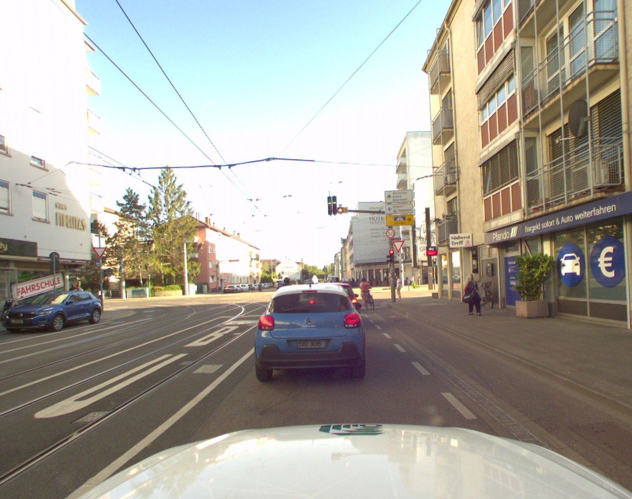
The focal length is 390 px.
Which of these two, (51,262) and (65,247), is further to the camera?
(65,247)

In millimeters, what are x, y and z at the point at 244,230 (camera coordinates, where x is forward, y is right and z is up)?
(29527, -5186, 1328)

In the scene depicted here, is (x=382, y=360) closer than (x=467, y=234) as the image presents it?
Yes

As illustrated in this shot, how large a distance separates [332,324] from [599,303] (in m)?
7.50

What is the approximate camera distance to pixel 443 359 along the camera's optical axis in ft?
23.0

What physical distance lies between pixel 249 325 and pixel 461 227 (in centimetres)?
1119

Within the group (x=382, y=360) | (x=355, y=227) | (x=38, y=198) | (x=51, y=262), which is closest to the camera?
(x=382, y=360)

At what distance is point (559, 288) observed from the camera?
1097cm

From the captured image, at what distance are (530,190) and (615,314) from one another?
4153 mm

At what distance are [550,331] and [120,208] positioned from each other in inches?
2459

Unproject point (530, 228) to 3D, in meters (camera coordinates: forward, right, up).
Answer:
(11.16, 6.46, 0.62)

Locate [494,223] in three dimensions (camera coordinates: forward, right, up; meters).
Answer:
(13.37, 6.38, 0.90)

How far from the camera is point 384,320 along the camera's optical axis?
14.4 metres

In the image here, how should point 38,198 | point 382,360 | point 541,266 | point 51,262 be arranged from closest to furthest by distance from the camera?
1. point 382,360
2. point 541,266
3. point 51,262
4. point 38,198

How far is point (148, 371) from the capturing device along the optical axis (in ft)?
22.8

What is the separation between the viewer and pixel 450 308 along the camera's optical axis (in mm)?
15363

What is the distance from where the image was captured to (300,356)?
553cm

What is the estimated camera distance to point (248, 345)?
31.0 feet

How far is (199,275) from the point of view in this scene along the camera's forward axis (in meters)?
71.4

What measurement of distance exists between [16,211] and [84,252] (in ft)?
17.2

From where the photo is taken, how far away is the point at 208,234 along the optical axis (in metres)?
73.4

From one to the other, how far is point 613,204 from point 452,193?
12.2m

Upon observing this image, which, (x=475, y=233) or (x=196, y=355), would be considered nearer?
(x=196, y=355)
